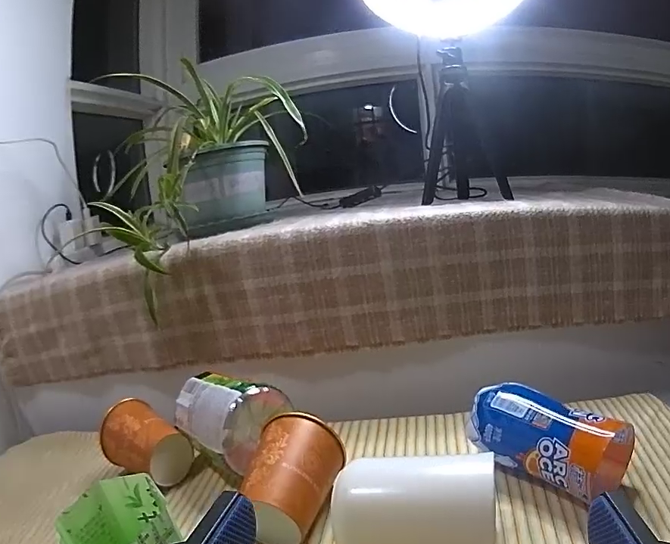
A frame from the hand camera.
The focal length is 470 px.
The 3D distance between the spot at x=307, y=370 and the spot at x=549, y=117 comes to 101 cm.
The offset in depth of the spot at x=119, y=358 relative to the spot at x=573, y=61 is -53 cm.
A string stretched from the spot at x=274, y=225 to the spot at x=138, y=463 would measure 29 cm.
